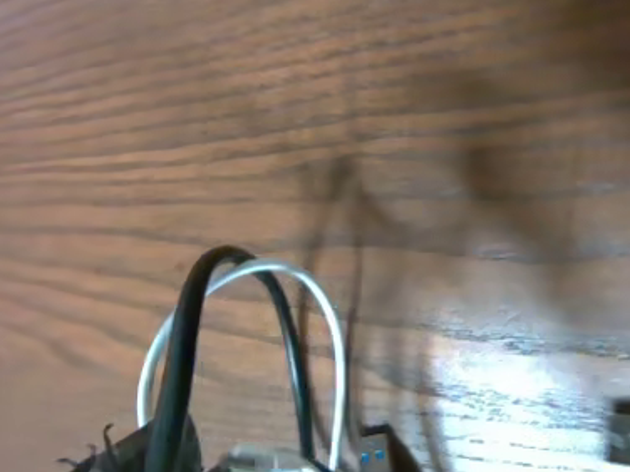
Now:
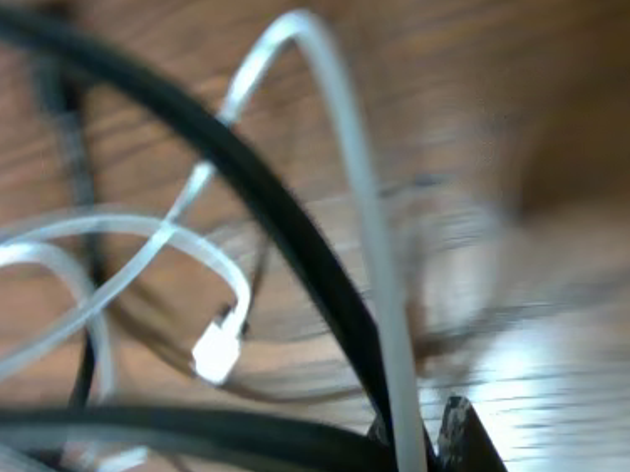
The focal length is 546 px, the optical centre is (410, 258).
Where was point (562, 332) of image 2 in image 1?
out of view
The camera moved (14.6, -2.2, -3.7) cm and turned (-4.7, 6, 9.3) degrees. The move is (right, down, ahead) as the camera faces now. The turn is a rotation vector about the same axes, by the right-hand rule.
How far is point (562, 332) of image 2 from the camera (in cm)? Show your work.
Match in image 1: out of view, so can't triangulate
Estimated depth: about 13.5 cm
